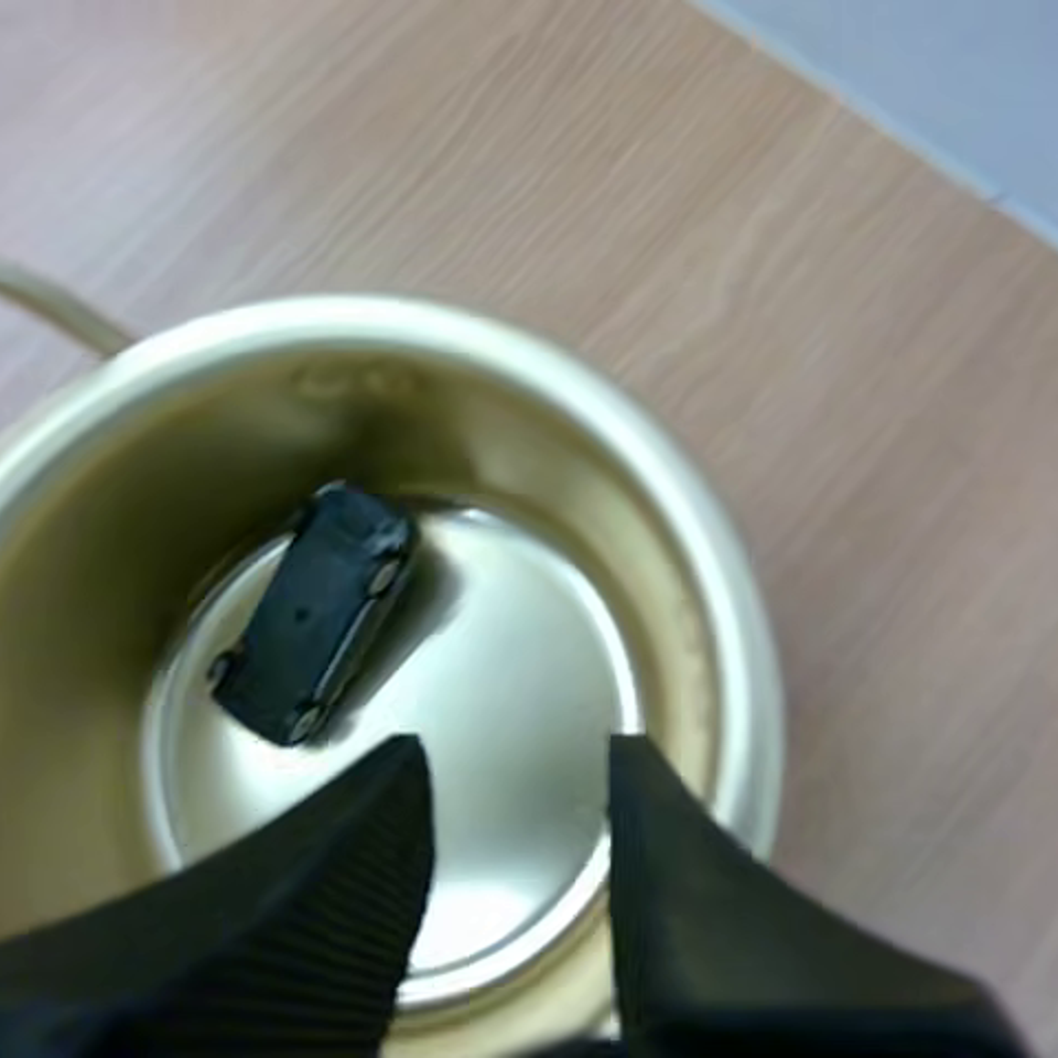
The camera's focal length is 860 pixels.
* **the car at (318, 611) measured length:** 2.4 in.
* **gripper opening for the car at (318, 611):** 1.1 in.
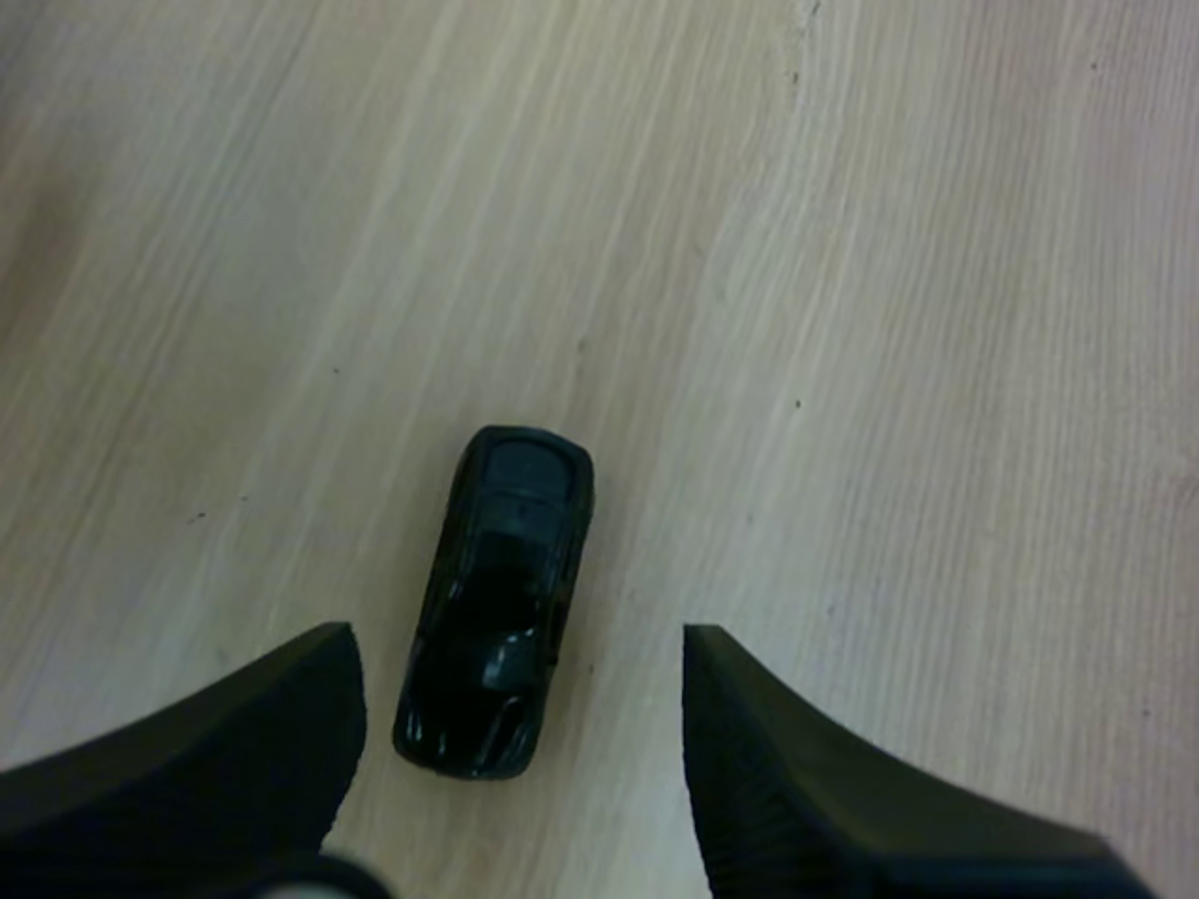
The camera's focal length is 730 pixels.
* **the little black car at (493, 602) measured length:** 2.6 in.
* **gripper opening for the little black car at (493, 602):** 1.0 in.
